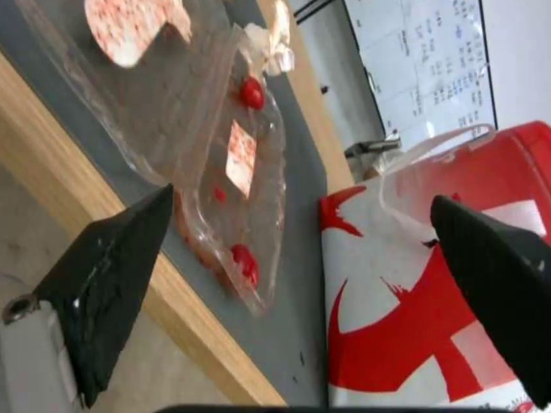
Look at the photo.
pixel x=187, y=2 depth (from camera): 28.2 centimeters
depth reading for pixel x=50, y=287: 7.4 centimeters
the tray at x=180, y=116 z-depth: 23.1 centimeters
